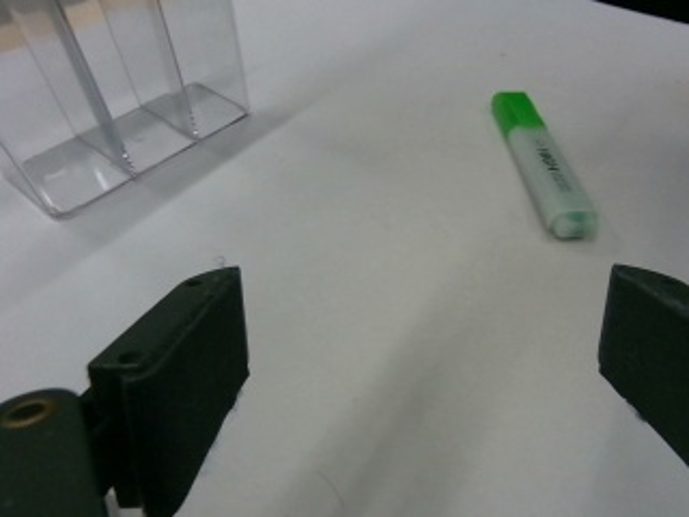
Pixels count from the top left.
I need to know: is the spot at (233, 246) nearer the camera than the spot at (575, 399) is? No
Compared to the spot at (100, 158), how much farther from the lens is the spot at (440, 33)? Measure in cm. 13.8 cm
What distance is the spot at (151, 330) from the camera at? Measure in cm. 7.2 cm
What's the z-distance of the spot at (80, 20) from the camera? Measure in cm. 20.1 cm
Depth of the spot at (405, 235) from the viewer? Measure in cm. 23.1 cm
